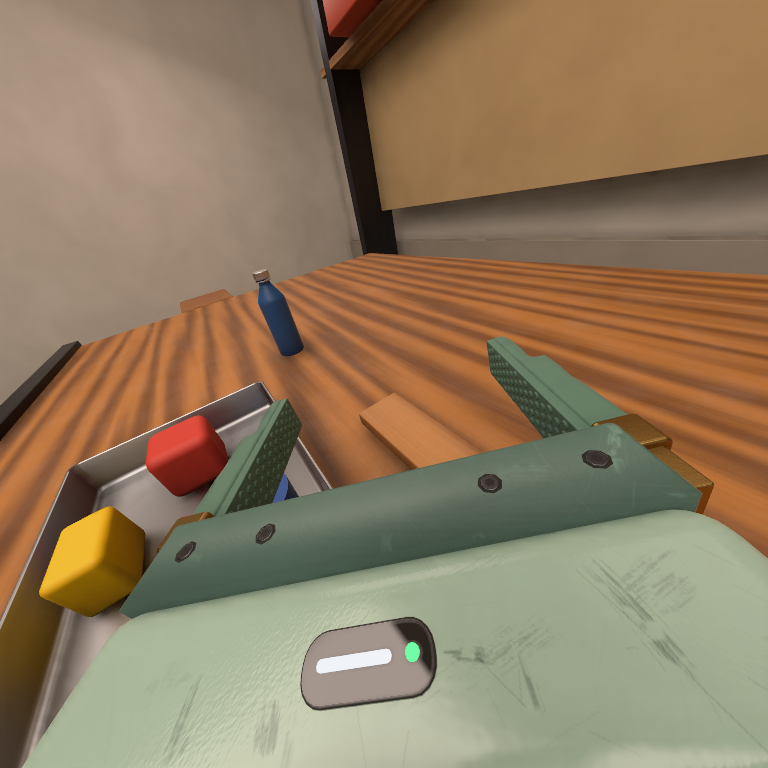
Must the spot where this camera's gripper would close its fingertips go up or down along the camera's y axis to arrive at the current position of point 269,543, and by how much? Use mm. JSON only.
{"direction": "down", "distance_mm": 34}

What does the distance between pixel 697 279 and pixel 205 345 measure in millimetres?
853

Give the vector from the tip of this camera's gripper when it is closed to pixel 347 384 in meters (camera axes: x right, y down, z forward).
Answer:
(-0.048, 0.000, 0.196)

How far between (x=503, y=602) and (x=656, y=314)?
469 mm

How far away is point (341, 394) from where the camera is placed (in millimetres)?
333

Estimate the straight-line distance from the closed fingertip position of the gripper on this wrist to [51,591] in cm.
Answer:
21.8

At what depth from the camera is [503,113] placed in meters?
1.011

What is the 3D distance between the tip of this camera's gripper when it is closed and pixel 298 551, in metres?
0.104

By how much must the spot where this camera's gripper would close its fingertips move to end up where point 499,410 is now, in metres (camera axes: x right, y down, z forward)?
(0.108, 0.024, 0.110)

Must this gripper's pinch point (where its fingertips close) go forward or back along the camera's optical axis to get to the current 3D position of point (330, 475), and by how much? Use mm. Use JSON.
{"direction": "forward", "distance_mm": 83}

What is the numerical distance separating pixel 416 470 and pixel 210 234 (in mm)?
2443

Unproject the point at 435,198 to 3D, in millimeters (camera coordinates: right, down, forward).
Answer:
(264, -951, 1414)

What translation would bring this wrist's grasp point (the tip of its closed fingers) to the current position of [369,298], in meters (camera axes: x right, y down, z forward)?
(-0.035, -0.196, 0.475)

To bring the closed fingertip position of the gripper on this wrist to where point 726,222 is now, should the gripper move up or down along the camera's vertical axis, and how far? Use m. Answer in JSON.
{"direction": "up", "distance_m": 0.477}

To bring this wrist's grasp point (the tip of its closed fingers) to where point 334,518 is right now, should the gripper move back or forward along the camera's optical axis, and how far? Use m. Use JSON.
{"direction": "back", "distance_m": 0.093}

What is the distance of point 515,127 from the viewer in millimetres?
1000

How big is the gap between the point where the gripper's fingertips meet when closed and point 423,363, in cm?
21.1

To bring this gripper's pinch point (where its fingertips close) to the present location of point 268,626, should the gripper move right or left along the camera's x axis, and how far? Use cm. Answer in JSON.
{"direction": "left", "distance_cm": 2.1}

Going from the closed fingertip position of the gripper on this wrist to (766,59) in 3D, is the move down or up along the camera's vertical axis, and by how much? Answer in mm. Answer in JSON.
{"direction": "up", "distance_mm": 691}

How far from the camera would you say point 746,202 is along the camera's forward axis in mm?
770
